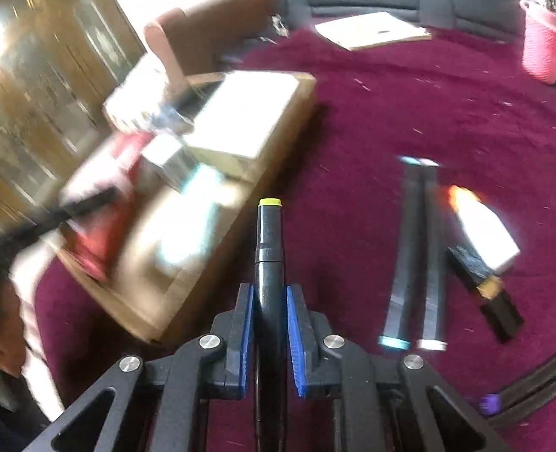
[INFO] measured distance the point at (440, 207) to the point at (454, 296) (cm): 6.5
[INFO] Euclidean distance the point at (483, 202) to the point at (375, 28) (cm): 44.7
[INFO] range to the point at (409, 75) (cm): 28.8
